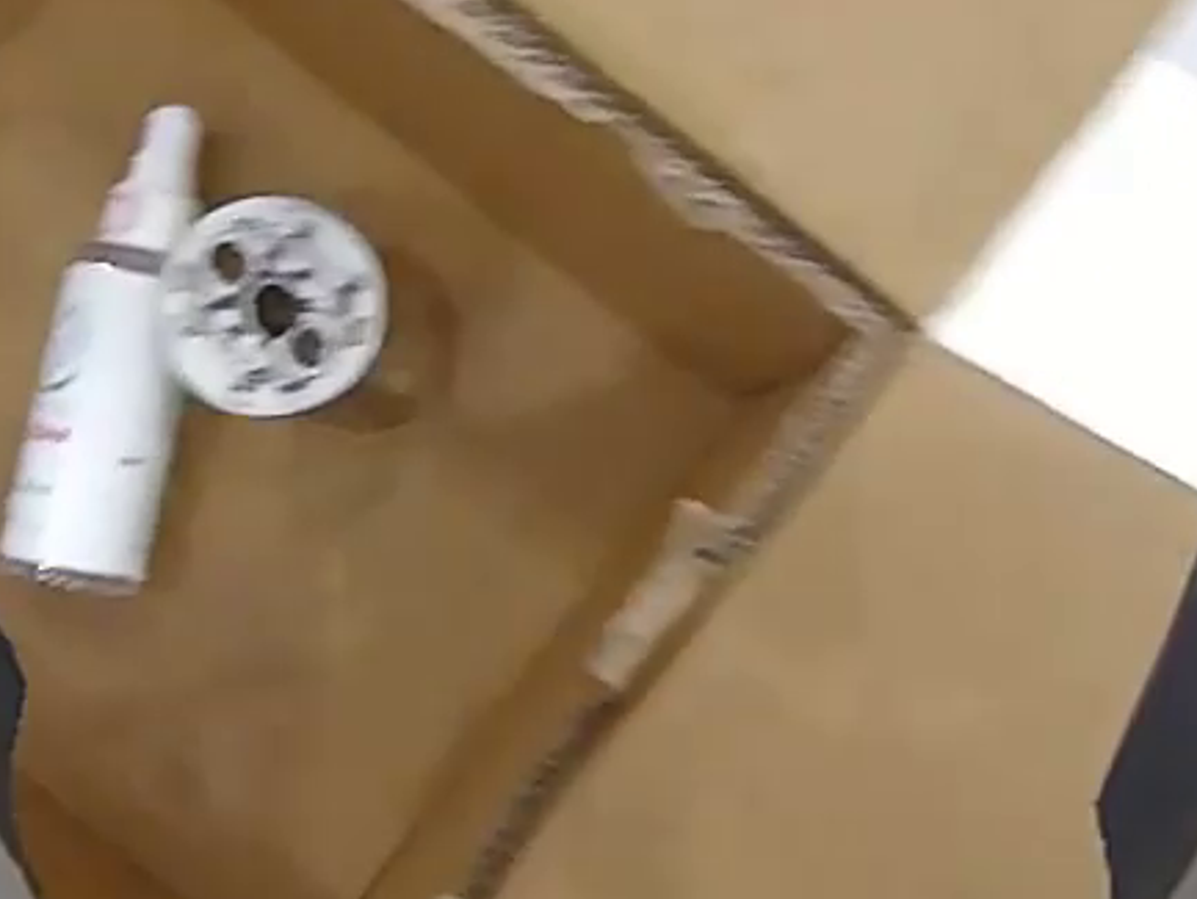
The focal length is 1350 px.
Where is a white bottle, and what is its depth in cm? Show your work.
Pixel: (84, 504)
Endpoints: (66, 585), (164, 108)
Size in the image = √((164 - 66)² + (585 - 108)²) = 487 px
Real size ≈ 13.9 cm
Distance = focal length × real size / size in the image = 1350 × 13.9 / 487 = 38.5 cm
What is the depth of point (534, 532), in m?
0.41
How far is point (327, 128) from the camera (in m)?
0.42
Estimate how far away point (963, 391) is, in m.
0.26
